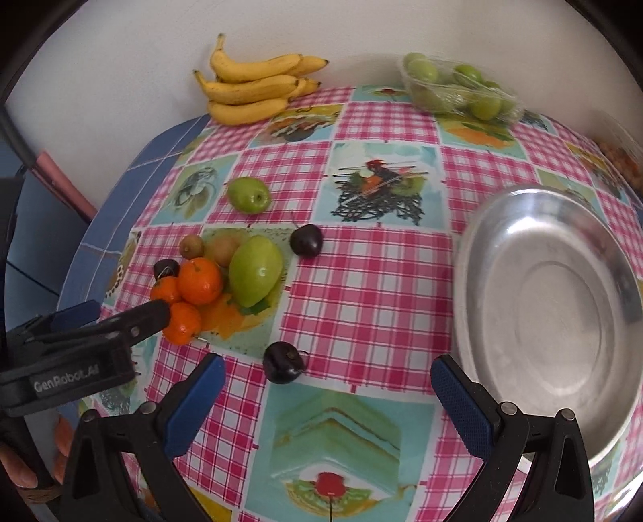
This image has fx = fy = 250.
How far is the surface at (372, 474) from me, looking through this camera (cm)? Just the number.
12.3
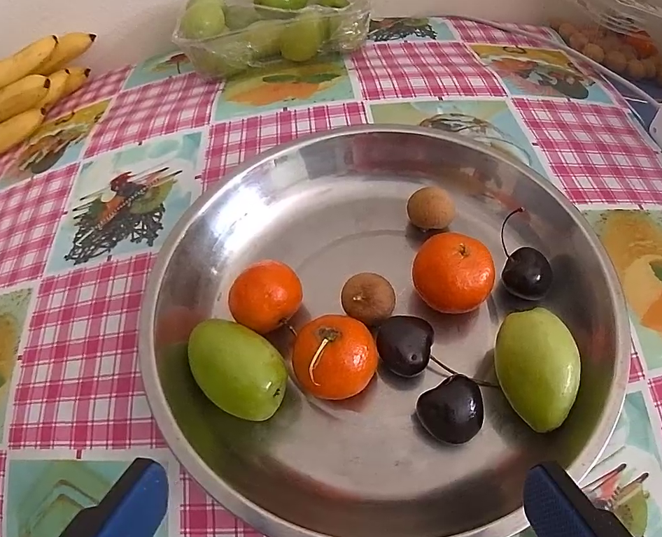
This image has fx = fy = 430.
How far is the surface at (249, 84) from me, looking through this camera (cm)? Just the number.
36.9
